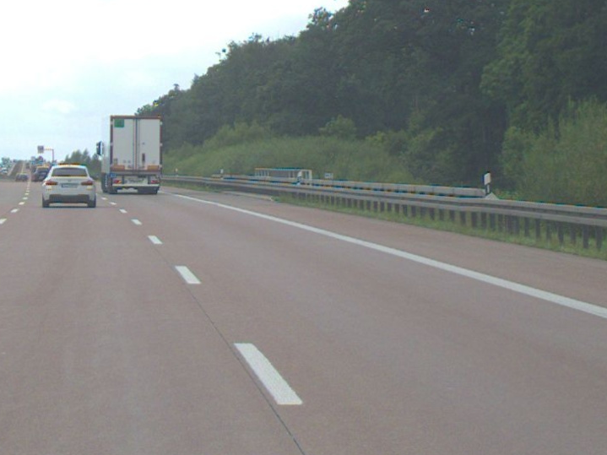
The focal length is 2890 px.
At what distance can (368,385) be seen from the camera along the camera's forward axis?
64.4 feet

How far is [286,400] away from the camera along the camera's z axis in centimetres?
1838

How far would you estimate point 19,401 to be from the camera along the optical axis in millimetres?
18077

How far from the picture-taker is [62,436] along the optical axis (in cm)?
1590

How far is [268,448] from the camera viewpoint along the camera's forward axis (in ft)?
50.2

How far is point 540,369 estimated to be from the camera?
69.9 ft

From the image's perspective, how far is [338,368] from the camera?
2117cm

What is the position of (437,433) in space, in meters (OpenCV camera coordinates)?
(0.75, 1.15, 16.28)

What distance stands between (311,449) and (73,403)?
2989mm

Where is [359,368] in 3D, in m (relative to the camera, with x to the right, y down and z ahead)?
(0.41, 1.02, 21.22)

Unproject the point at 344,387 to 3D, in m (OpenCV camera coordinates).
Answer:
(0.27, 1.05, 19.20)

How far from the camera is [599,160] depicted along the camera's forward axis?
6669cm

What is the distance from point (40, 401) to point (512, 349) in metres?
6.34

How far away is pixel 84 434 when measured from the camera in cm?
1610
